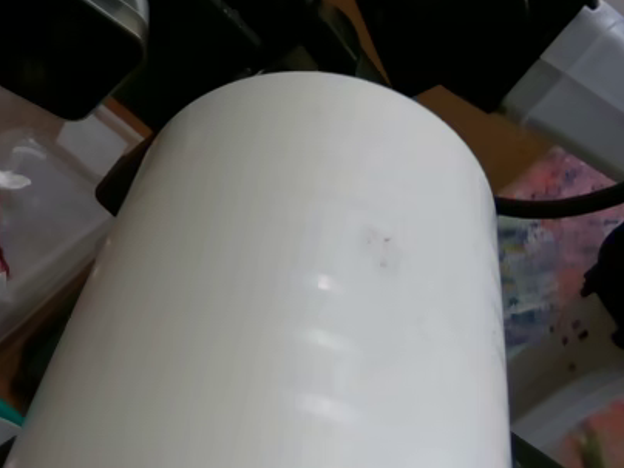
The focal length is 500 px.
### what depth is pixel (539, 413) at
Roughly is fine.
15 inches

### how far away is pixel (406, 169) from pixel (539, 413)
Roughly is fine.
14 inches

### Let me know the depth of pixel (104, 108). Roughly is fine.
24 inches

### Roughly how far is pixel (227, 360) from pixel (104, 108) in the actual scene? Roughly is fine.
24 inches

